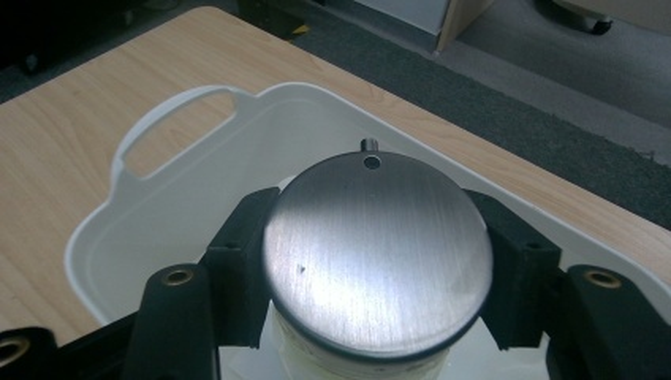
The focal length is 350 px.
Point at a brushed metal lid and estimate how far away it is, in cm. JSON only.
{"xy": [379, 249], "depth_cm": 6.2}
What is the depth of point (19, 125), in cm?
33.0
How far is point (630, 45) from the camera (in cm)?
153.8
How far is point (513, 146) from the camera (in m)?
1.19
